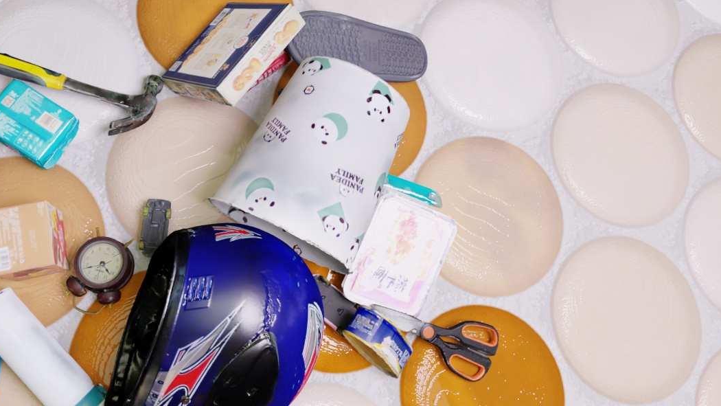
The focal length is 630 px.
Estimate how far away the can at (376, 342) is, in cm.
92.1
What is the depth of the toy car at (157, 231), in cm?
96.2
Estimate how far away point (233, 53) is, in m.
0.965
